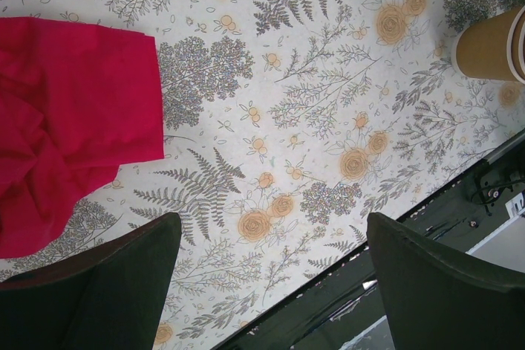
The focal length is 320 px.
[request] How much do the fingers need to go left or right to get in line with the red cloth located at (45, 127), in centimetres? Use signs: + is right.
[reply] -21.1
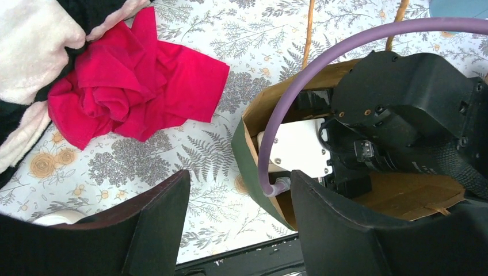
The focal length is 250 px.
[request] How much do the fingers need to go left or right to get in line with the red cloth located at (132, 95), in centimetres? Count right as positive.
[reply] -17.9
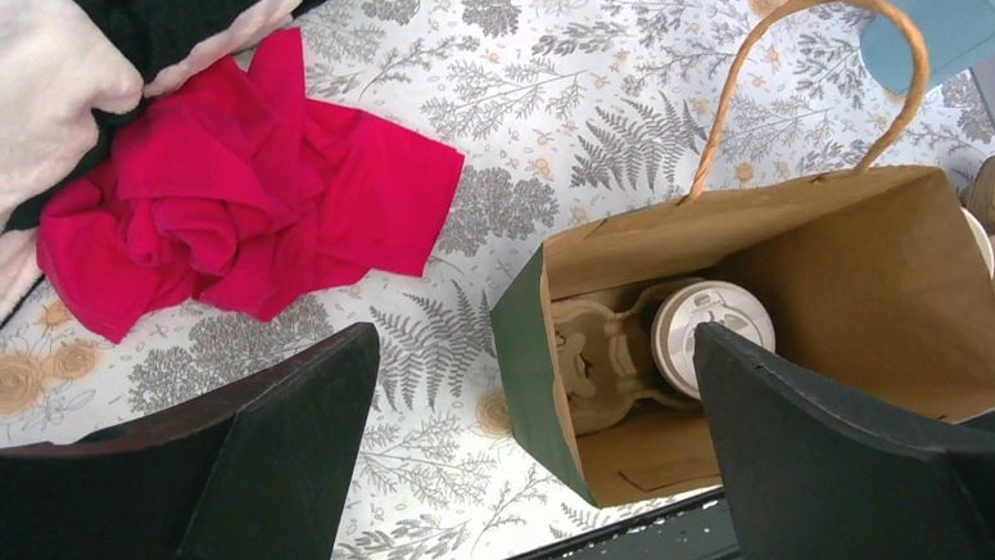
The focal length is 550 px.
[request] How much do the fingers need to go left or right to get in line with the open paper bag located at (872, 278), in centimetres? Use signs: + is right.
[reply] 19.5
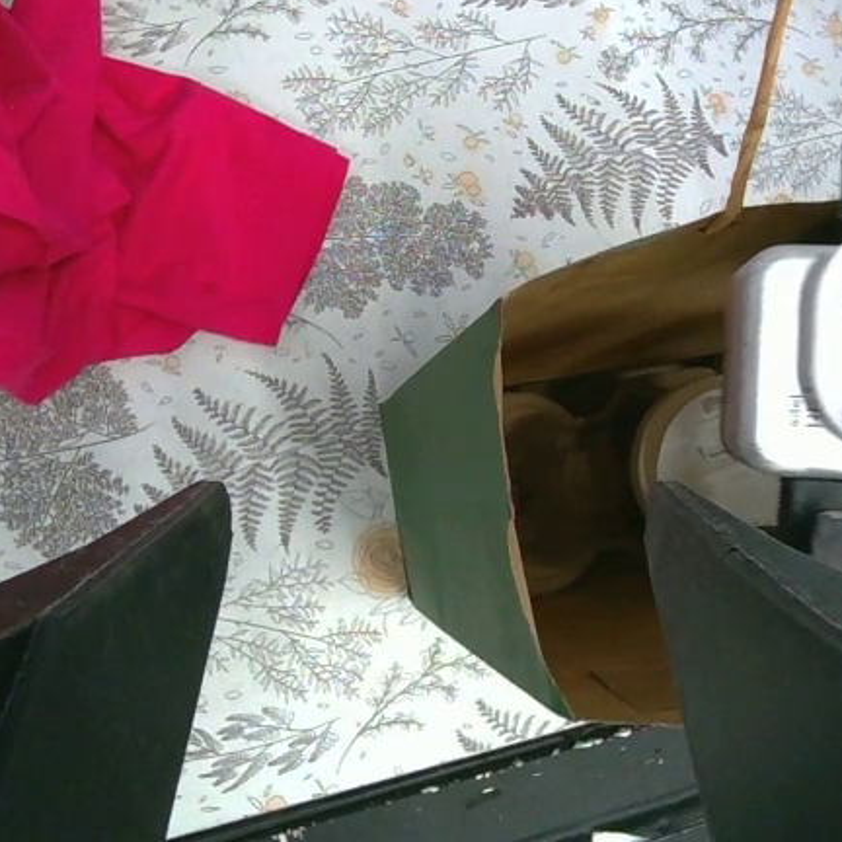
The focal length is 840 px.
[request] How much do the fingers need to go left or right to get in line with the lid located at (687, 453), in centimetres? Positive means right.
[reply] 11.0
